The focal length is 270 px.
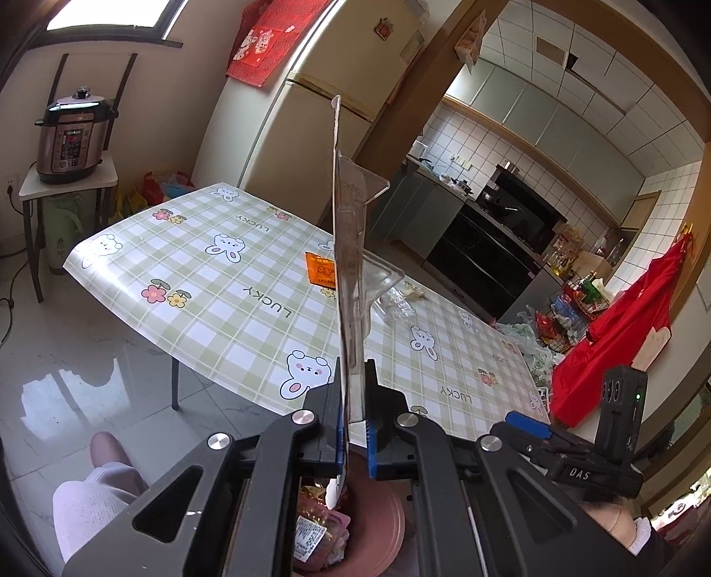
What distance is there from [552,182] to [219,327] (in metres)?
3.115

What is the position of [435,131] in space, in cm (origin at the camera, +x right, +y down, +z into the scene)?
(92.6, -186.1, 260.9)

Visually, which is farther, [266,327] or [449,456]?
[266,327]

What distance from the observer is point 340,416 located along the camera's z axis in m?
0.083

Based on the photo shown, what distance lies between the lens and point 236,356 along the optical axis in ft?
1.129

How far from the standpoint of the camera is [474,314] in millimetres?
2368

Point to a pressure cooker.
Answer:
(71, 138)

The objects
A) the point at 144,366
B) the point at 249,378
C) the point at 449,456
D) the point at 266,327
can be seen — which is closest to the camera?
the point at 449,456

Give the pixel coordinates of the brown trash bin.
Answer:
[391, 528]

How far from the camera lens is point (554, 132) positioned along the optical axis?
5.619ft

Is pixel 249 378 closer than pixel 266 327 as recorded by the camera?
Yes

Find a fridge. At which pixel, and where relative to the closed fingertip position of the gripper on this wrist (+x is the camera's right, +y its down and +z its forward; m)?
(325, 103), offset (-0.096, -0.676, 0.621)

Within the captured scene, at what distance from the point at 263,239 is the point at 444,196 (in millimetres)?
2103

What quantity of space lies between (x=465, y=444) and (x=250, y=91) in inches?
42.18

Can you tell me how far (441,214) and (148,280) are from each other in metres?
2.395

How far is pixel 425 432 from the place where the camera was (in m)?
0.073

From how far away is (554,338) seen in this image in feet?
5.019

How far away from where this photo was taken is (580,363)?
2.997 ft

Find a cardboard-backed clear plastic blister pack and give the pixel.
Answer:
[351, 249]

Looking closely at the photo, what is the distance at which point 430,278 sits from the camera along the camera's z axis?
8.051 ft

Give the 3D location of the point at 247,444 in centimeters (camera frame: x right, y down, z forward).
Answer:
(-3.3, 4.6, 7.1)
